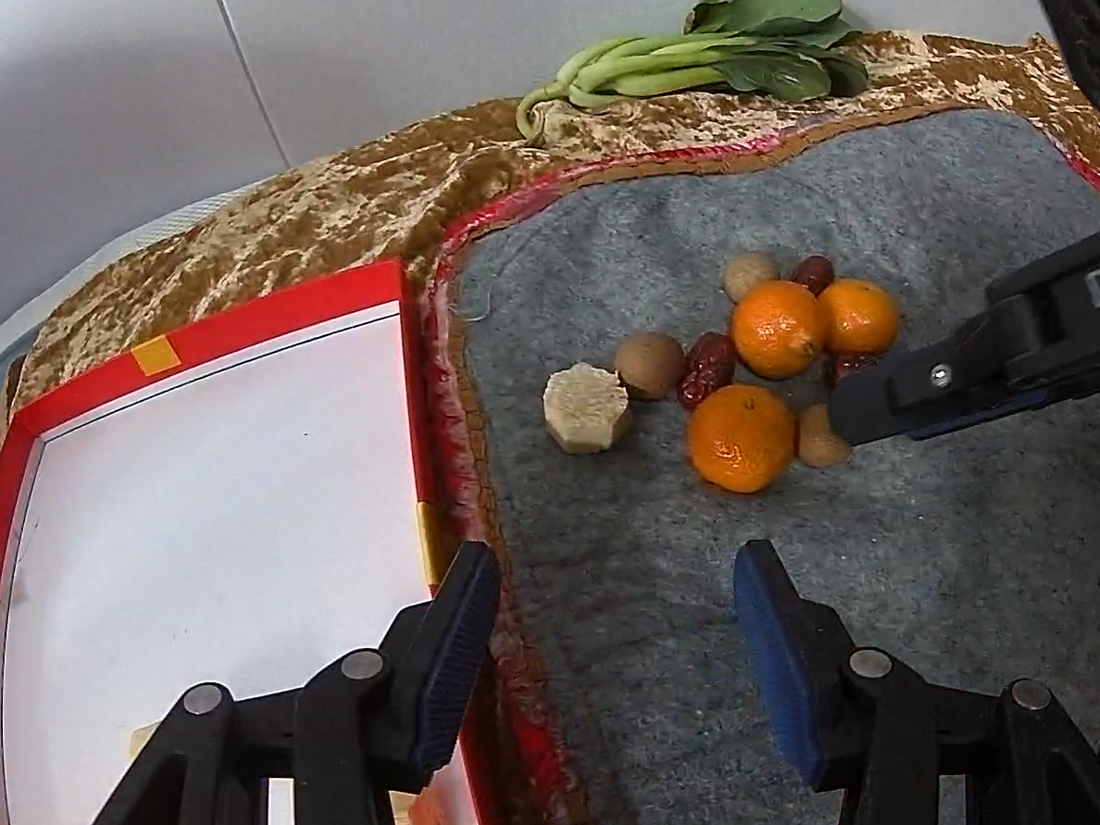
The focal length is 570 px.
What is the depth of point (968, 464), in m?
0.170
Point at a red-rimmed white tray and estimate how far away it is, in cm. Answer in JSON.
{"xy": [209, 336], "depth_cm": 21.0}
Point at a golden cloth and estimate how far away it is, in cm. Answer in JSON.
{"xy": [293, 216], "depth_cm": 26.7}
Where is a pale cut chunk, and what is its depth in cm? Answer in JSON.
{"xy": [586, 407], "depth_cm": 18.5}
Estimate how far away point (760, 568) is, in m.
0.102
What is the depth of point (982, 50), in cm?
36.4
